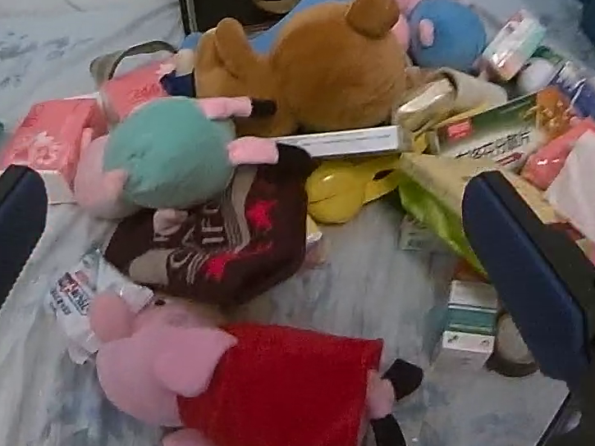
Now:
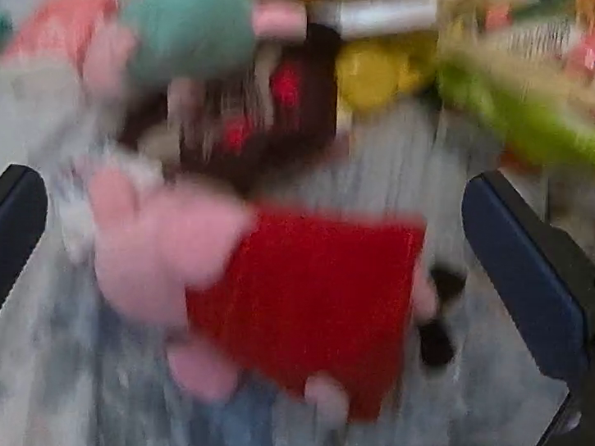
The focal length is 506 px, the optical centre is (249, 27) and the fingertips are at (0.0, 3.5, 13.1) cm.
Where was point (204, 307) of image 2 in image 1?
[193, 409]
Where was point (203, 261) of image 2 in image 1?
[191, 373]
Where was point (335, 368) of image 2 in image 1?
out of view
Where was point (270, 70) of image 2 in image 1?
[245, 194]
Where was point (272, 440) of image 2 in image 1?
out of view
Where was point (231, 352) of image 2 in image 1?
[217, 443]
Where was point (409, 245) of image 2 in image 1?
[365, 363]
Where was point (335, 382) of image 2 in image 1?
out of view
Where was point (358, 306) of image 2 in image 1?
[319, 414]
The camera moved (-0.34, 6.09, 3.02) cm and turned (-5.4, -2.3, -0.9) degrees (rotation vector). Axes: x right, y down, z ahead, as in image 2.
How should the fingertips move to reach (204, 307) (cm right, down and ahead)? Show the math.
In image 1: (193, 409)
Lens distortion: too large to triangulate
Depth ≈ 22.1 cm
Right of the camera ≈ -2.2 cm
Down from the camera ≈ 13.8 cm
From the fingertips = (right, down, depth) − fingertips = (-2.2, 13.8, 22.1) − (0.0, 3.5, 13.1) = (-2.2, 10.3, 9.0) cm
Between the fingers? no
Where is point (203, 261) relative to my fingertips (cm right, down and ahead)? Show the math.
In image 1: (191, 373)
Lens distortion: too large to triangulate
Depth ≈ 22.7 cm
Right of the camera ≈ -2.2 cm
Down from the camera ≈ 11.4 cm
From the fingertips = (right, down, depth) − fingertips = (-2.2, 11.4, 22.7) − (0.0, 3.5, 13.1) = (-2.2, 7.9, 9.6) cm
Between the fingers? no
